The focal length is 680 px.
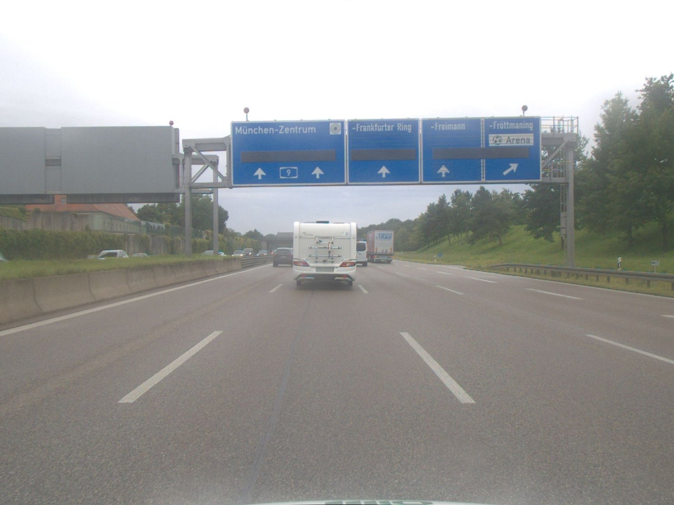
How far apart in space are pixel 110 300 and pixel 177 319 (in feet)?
19.0

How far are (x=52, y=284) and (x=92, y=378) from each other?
903cm

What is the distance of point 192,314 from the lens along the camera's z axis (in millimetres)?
16128

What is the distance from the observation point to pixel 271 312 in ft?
54.8

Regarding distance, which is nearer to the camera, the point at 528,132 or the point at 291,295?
the point at 291,295

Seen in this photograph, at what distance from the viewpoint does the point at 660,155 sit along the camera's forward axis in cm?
4824

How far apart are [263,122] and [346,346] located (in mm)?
31882

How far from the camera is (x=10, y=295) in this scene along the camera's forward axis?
1397 centimetres

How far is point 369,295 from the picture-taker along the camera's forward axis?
23.3 m

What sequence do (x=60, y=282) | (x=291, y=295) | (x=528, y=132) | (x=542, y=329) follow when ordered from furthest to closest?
(x=528, y=132)
(x=291, y=295)
(x=60, y=282)
(x=542, y=329)

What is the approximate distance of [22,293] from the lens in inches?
575

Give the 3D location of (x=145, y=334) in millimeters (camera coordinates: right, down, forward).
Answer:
(-3449, 1407, 12291)

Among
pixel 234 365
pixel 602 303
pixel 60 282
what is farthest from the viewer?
pixel 602 303

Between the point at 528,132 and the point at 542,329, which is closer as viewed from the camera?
the point at 542,329

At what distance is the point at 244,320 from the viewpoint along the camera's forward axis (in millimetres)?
14725

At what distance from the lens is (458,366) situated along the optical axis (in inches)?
359

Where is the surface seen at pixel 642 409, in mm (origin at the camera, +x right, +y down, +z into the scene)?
(2999, 1472, 6667)

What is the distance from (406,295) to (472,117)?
2047 centimetres

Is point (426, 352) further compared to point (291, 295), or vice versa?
point (291, 295)

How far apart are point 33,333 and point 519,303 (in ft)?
43.7

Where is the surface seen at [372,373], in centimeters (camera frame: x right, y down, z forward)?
(44, 145, 853)

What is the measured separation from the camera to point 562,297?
2300cm

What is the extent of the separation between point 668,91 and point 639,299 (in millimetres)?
39051
